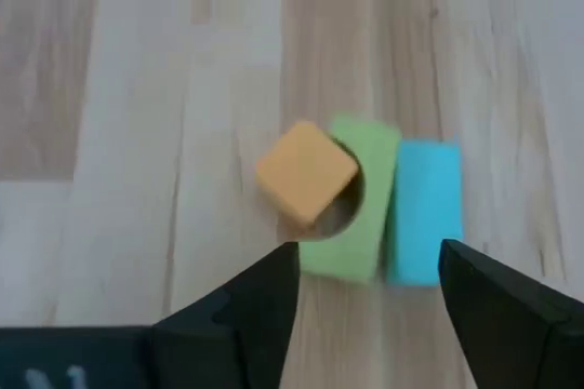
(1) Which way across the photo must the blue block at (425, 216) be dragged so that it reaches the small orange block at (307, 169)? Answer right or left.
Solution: left
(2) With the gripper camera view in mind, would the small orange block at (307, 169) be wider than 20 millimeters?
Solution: yes
